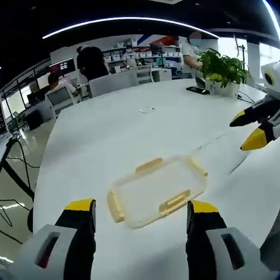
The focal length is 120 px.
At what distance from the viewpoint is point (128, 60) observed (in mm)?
3747

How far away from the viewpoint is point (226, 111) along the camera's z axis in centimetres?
46.5

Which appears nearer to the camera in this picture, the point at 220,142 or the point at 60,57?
the point at 220,142

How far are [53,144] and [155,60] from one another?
500.8cm

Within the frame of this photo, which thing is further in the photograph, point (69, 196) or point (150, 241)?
point (69, 196)

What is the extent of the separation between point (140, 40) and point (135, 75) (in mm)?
5025

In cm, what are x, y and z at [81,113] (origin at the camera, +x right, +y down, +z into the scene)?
(-33.4, -15.2, 64.7)

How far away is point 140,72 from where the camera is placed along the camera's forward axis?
9.096 ft

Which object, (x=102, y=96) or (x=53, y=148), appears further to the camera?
(x=102, y=96)

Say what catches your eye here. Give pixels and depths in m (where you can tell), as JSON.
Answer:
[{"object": "clear container", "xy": [156, 191]}, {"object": "counter", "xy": [132, 128], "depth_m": 0.418}]

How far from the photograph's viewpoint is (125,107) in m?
0.60

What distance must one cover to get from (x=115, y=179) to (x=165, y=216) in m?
0.13

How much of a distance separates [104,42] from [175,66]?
3.24 meters

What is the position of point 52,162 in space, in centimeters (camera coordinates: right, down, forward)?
(-28.9, 7.1, 33.0)

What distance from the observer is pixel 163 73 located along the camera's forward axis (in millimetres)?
2969

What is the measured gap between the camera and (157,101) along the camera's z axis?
23.97 inches

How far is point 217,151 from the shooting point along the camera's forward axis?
27.6 cm

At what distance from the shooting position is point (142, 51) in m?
4.46
